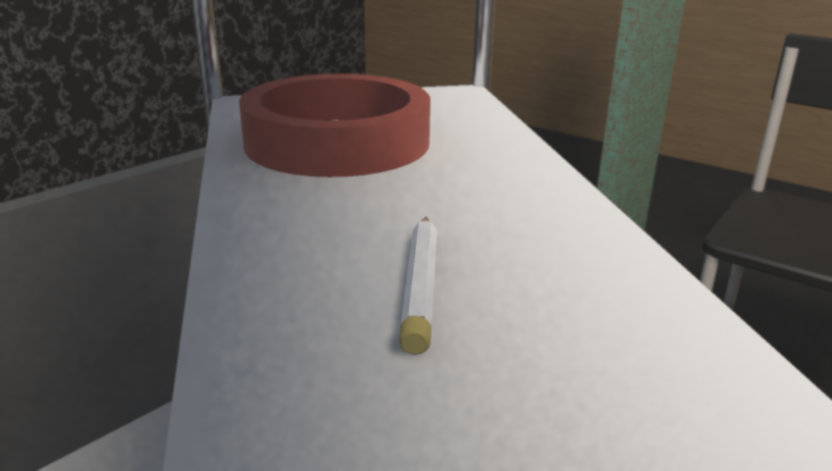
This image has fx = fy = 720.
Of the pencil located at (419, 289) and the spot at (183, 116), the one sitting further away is the spot at (183, 116).
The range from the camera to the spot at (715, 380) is 0.2 meters.
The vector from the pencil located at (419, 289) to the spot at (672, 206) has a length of 2.8 meters.
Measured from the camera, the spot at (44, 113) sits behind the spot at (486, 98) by 2.3 meters.
